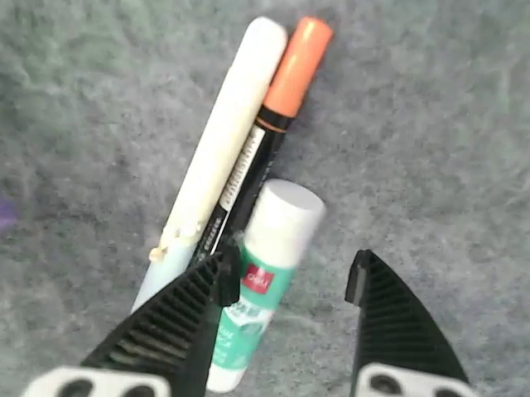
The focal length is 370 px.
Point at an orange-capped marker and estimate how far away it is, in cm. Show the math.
Pixel: (286, 74)
Edge pixels: (277, 112), (319, 19)
Size in pixels = sqrt((319 - 277)**2 + (112 - 19)**2) = 102 px
True size ~ 2.6 cm
Depth = focal length * true size / size in pixels = 370 * 2.6 / 102 = 9.4 cm
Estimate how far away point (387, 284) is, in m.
0.11
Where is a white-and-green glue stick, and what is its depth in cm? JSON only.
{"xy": [267, 274], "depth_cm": 11.8}
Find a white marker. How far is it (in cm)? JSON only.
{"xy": [224, 141], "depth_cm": 10.9}
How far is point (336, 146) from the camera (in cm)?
11.8
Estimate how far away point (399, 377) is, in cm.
7.5
